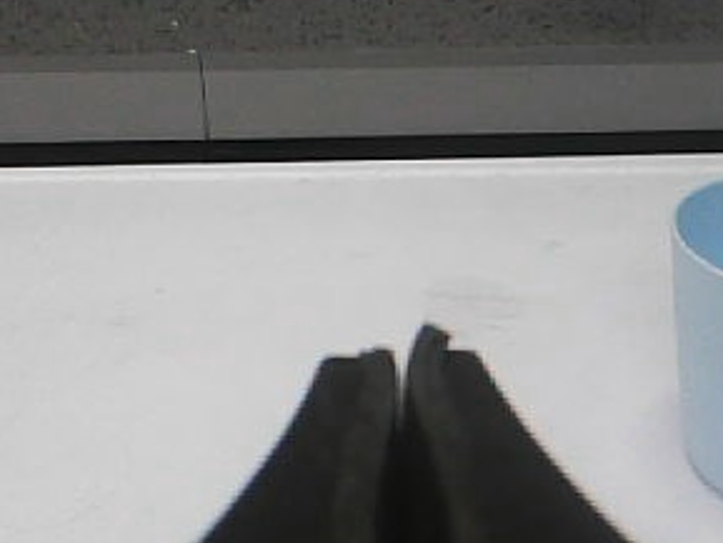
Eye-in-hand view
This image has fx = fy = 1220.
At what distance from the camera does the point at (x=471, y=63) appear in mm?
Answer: approximately 574 mm
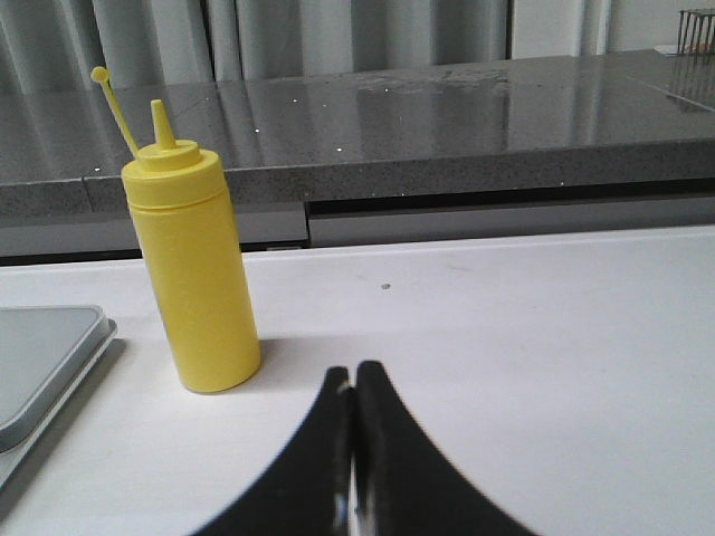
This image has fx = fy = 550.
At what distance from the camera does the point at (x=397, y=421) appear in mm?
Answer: approximately 88 mm
